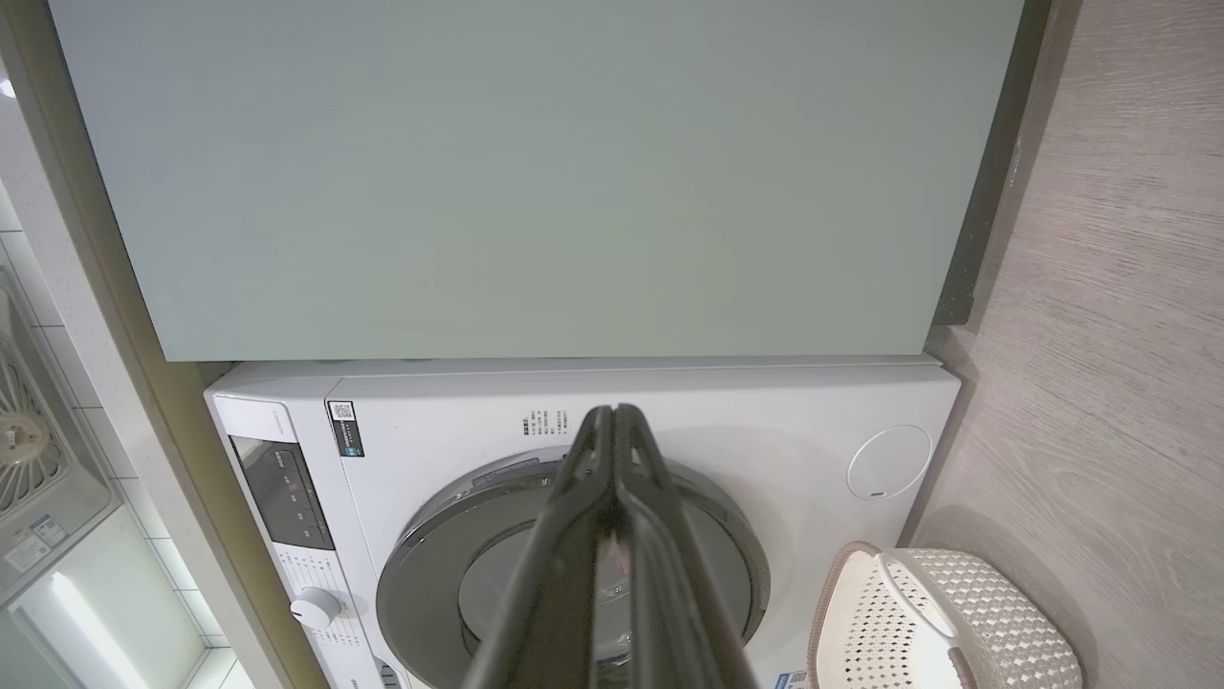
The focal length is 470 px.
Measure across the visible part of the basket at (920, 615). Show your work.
True span ≈ 25.7 cm
Edge pixels: (817, 615), (1042, 615)
Apparent span = 1042 − 817 = 225 px
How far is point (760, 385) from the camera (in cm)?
52.6
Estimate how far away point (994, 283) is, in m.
0.545
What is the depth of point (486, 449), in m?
0.519
